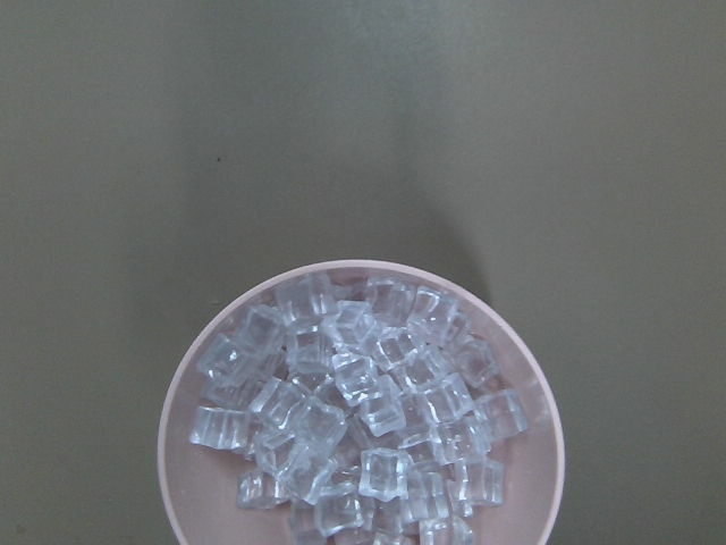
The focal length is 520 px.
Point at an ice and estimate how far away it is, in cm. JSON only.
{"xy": [383, 466], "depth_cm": 29.1}
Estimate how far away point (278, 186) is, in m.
0.342
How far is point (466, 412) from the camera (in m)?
0.289
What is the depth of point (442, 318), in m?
0.271
